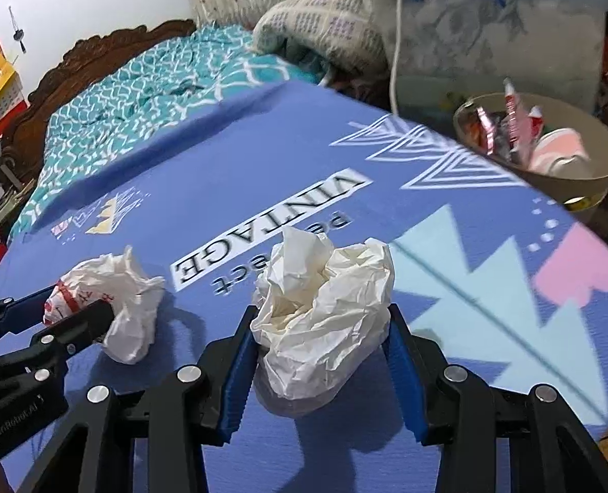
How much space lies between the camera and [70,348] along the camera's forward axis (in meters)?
0.120

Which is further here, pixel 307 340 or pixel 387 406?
pixel 387 406

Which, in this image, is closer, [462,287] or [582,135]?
[462,287]

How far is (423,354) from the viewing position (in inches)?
3.32

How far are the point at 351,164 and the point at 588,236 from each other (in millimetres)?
206

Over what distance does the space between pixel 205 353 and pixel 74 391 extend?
0.590 feet

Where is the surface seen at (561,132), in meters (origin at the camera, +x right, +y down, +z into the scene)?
(0.280, -0.125, 0.244)

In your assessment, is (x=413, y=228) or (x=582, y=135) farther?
(x=582, y=135)

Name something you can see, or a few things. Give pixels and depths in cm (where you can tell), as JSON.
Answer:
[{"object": "round bin", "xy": [598, 178]}, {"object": "blue tabletop", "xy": [475, 321], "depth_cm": 13.8}, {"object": "white paper wad", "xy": [321, 306], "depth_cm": 10.3}]

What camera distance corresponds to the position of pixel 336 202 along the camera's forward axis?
0.240 metres

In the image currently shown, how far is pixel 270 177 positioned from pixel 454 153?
17.3 cm

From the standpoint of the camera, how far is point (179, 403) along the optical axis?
0.065 m

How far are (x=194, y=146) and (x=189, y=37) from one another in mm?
2023

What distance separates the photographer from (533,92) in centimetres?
34.2

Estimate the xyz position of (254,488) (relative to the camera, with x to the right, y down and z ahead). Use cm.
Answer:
(-2.4, 10.9, 11.0)

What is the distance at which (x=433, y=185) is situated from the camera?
221mm

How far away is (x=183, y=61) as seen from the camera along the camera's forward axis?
1.539 metres

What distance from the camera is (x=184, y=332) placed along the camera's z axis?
0.188 m
